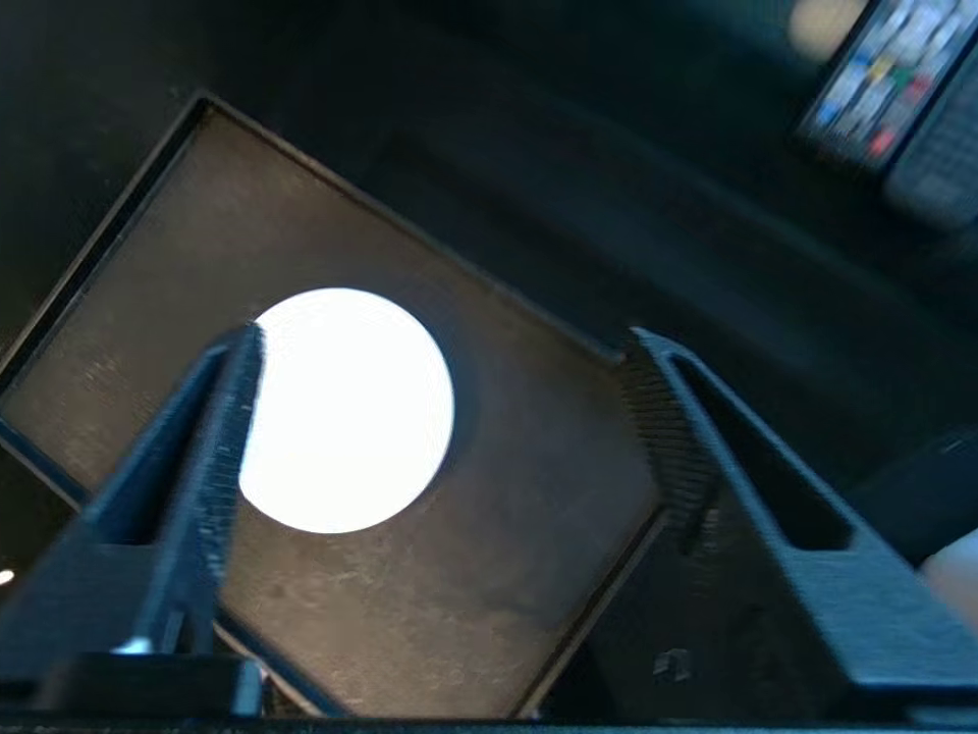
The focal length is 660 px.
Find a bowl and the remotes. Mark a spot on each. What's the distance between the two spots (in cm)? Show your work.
Bowl: at (346, 408), depth ~ 35.7 cm
Remotes: at (922, 91), depth ~ 34.4 cm
Difference across the image ~ 34.7 cm
Depth difference = 35.7 - 34.4 = 1.3 cm
Straight-line distance = sqrt(difference across the image**2 + depth difference**2) = sqrt(34.7**2 + 1.3**2) = 34.7 cm
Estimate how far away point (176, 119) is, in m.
0.42
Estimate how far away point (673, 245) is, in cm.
36.8
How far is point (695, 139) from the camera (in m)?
0.38
